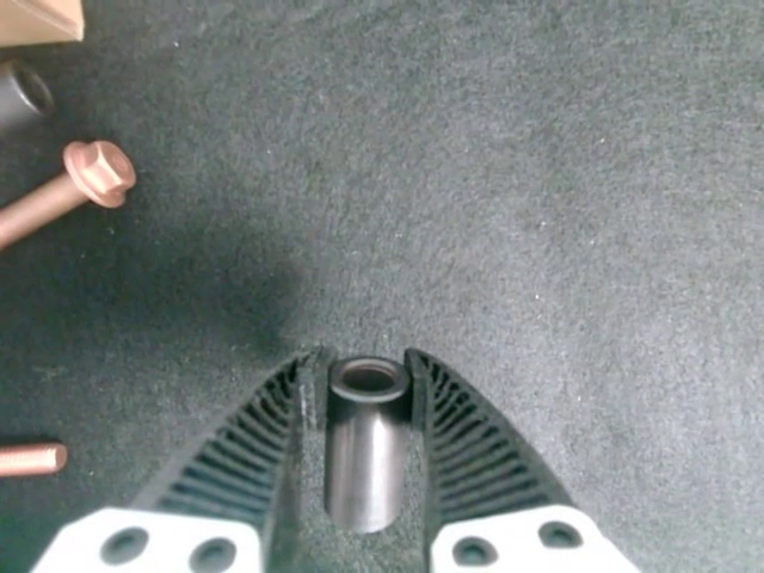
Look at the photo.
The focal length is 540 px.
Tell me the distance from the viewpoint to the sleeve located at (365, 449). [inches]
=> Maybe 4.7 in.
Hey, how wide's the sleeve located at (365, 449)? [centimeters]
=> Close to 1.8 cm.
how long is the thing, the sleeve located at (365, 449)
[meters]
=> Around 0.040 m, longest side.
